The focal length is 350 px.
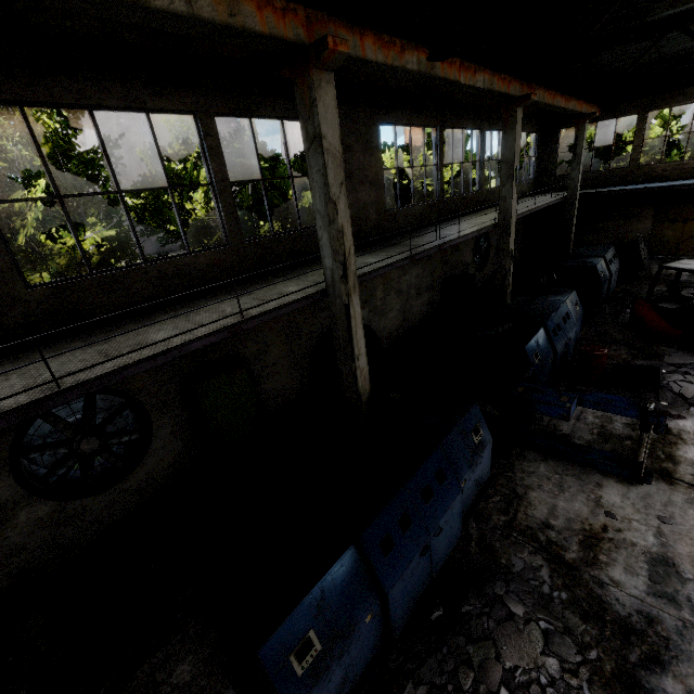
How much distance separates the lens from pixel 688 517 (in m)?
5.89

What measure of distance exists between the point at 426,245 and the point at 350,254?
424 centimetres

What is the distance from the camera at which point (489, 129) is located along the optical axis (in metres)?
16.6

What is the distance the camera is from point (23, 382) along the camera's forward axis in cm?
450

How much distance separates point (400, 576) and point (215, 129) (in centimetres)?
877

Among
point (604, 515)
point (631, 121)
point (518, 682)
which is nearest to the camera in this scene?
point (518, 682)

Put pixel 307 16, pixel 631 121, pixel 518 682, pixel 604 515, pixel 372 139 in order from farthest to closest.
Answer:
pixel 631 121 > pixel 372 139 > pixel 604 515 > pixel 307 16 > pixel 518 682

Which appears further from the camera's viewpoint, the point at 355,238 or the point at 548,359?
the point at 355,238

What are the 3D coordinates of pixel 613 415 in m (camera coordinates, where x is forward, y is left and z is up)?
(8.43, -6.47, -1.67)

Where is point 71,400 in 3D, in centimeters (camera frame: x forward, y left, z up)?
(432, 343, -67)

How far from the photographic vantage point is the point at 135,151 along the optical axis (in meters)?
62.9

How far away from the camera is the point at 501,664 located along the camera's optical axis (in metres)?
4.22

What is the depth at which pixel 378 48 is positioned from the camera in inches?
245

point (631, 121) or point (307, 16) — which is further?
point (631, 121)

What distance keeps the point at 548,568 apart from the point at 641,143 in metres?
23.7

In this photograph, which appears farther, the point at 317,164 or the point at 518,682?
the point at 317,164

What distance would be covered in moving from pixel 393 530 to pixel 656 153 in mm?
47927

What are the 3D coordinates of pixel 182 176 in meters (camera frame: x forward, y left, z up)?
(16.28, 7.71, 8.01)

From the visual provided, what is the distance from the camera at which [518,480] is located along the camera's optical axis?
704 centimetres

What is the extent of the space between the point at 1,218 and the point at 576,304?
17431 millimetres

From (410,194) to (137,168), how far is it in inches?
2418

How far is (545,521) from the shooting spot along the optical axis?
6.17 meters

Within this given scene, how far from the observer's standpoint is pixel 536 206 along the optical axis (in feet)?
52.1
